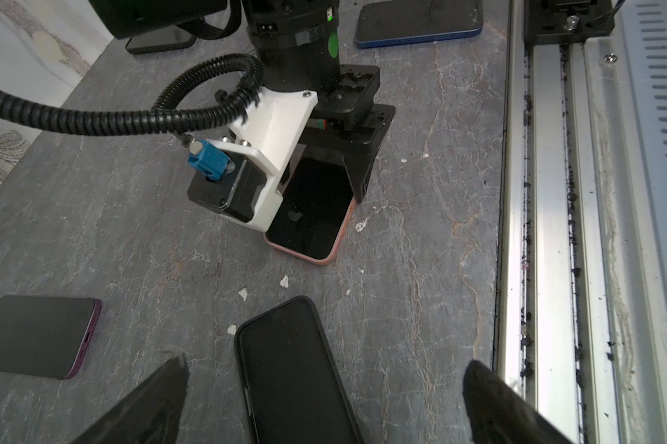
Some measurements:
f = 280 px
How far ahead along the tool axis is the blue-edged dark phone at x=419, y=19 from the TCP?
Answer:
Approximately 338 mm.
In the wrist-mounted camera's picture, how far above or below the tool's aim does the blue-edged dark phone at x=419, y=19 appear?
Answer:
Target offset 133 mm up.
Give the straight-line distance between the purple-edged dark phone at x=35, y=335 and the tool tip.
Answer:
Looks like 365 mm.
How much lateral travel brings the tool tip in line with the blue-edged dark phone at x=419, y=19?
Answer:
Best guess: 120 mm right.
